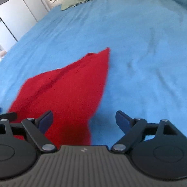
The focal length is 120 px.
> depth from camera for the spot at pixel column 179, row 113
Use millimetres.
I'd say 142 millimetres.
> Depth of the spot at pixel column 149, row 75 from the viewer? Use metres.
0.201 metres or so.
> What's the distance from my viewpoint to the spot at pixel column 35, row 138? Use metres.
The camera is 0.064 metres from the spot at pixel column 35, row 138.
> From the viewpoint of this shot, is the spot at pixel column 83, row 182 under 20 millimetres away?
no
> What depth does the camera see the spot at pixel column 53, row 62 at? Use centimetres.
Depth: 35.5 centimetres.
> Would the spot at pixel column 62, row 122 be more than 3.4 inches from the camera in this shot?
yes
